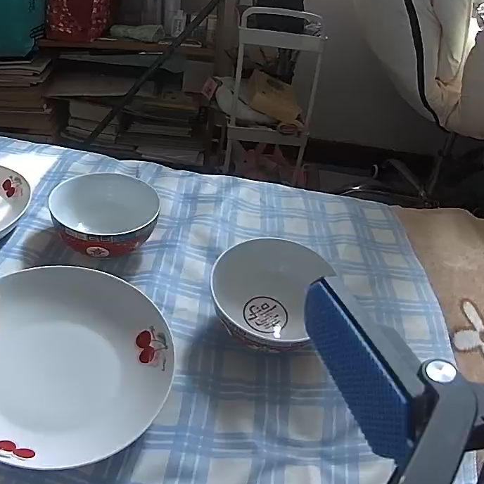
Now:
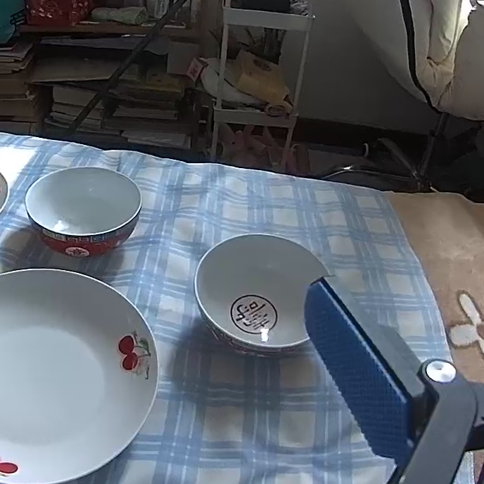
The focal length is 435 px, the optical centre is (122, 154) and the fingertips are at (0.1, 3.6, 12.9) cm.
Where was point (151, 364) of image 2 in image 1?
[168, 357]
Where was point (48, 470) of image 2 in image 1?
[65, 456]
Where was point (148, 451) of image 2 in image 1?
[162, 440]
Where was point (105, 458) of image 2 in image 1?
[120, 445]
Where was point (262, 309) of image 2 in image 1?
[273, 310]
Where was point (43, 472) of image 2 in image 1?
[60, 457]
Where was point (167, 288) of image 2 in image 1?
[182, 289]
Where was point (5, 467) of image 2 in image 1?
[23, 452]
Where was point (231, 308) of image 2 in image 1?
[244, 308]
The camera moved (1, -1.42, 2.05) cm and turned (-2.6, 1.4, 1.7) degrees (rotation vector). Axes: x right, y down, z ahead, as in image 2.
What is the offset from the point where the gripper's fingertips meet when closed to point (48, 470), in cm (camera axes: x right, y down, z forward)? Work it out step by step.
Same point in image 1: (65, 456)
Lens distortion: too large to triangulate
Estimated depth ≈ 22.1 cm
Right of the camera ≈ -4.7 cm
Down from the camera ≈ 20.3 cm
Offset = (right, down, depth) − fingertips = (-4.7, 20.3, 22.1) − (0.1, 3.6, 12.9) = (-4.8, 16.7, 9.2) cm
Between the fingers? no
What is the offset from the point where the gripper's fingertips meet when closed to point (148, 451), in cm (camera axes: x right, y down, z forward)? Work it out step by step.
Same point in image 1: (162, 440)
Lens distortion: too large to triangulate
Estimated depth ≈ 24.7 cm
Right of the camera ≈ 1.8 cm
Down from the camera ≈ 20.4 cm
Offset = (right, down, depth) − fingertips = (1.8, 20.4, 24.7) − (0.1, 3.6, 12.9) = (1.7, 16.8, 11.8) cm
Between the fingers? no
